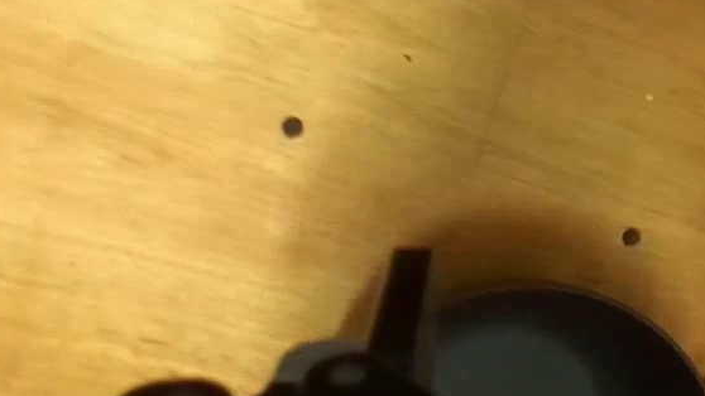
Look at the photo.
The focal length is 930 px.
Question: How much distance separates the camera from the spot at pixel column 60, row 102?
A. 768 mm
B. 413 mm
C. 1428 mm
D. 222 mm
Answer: B.

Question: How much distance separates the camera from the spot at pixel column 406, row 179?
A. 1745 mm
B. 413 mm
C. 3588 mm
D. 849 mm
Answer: B.

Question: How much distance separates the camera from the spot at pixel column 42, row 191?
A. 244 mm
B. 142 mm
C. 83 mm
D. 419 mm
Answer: D.

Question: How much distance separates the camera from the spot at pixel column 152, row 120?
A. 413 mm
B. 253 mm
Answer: A.

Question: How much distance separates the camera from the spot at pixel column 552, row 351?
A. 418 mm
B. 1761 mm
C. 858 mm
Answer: A.

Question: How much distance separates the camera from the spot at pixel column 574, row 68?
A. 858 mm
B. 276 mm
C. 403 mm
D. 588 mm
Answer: C.

